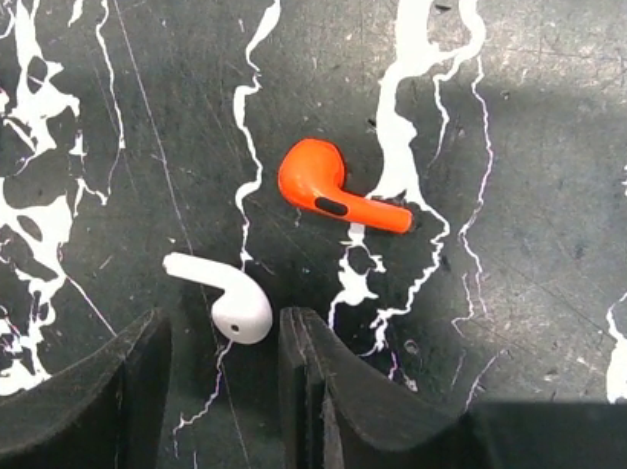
**Could you estimate how far the spot at <387, 420> is from the camera (meters)? No need to be exact.**
0.08 m

**Determine whether the spot at <138, 306> is positioned at a distance of less than 0.1 m from the camera.**
no

**Which is closer: the spot at <191, 339>, the spot at <549, 188>?**
the spot at <549, 188>

